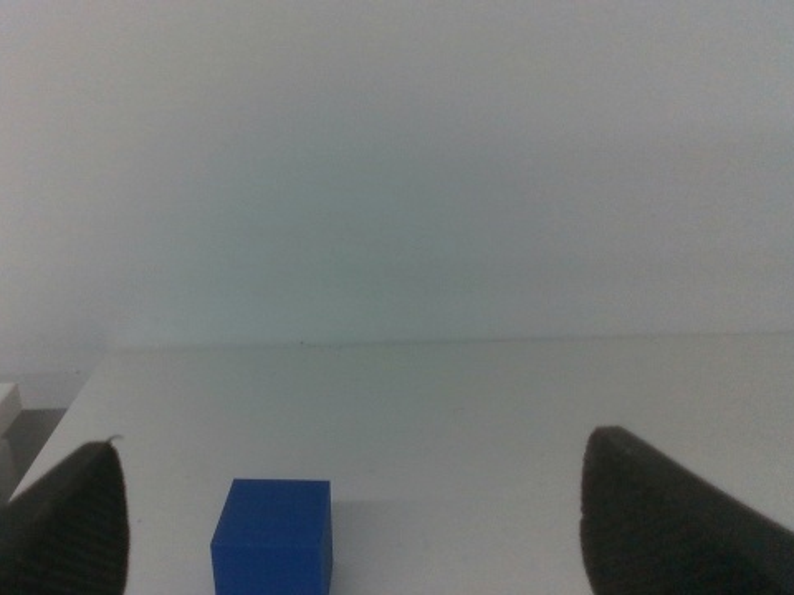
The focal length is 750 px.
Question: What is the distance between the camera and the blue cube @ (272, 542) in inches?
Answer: 13.0

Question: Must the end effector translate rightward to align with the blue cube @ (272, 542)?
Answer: No

